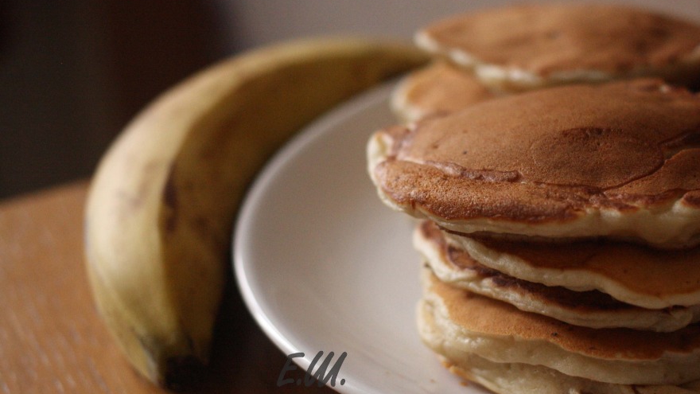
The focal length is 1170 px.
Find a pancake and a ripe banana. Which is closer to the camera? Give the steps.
Pancake: at (588, 165), depth ≈ 26.1 cm
Ripe banana: at (203, 188), depth ≈ 36.8 cm
Compare the depths: 26.1 < 36.8
Closer: pancake
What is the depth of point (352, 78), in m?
0.460
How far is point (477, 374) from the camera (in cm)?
27.4
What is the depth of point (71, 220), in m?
0.401
